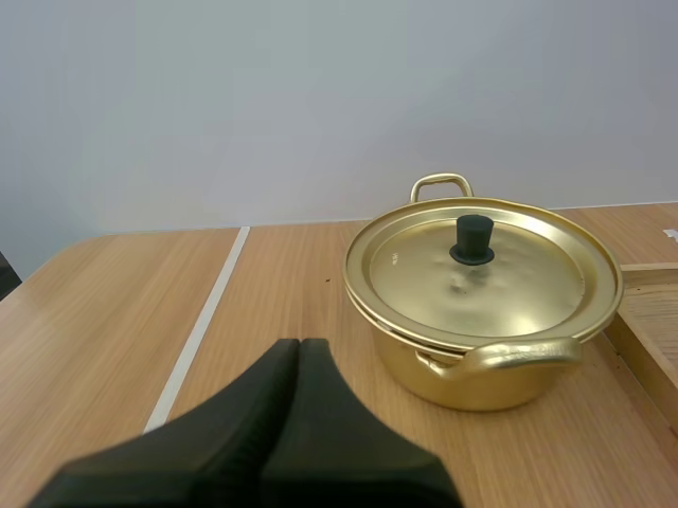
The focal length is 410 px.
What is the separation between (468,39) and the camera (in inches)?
14.65

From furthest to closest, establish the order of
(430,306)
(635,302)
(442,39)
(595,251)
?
(442,39)
(635,302)
(595,251)
(430,306)

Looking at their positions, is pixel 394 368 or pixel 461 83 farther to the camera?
pixel 461 83

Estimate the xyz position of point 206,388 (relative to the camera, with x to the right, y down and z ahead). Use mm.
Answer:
(-98, 95, 287)

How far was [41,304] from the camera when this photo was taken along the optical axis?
388 millimetres

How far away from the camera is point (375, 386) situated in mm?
277

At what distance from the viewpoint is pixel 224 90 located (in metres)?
0.40

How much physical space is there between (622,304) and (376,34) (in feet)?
1.01

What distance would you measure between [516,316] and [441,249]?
0.230 feet

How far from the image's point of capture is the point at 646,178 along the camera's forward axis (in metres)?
0.44

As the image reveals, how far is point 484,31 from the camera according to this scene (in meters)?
0.37

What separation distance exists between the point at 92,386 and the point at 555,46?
47.8 centimetres

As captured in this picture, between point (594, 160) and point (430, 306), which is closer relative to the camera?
point (430, 306)

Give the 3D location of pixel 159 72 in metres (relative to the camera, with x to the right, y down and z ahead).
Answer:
(-0.181, -0.175, 0.395)

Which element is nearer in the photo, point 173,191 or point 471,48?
point 471,48

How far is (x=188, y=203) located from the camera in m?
0.48

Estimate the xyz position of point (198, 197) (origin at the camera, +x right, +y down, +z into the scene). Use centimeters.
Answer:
(-17.0, -6.4, 47.3)

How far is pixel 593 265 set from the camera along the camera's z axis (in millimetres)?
252

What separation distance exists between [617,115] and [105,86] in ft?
1.67

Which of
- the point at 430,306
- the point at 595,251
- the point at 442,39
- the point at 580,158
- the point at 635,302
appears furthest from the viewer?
the point at 580,158

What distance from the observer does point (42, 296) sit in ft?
1.31

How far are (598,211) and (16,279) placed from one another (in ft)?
2.43

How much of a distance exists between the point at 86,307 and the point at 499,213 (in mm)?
373
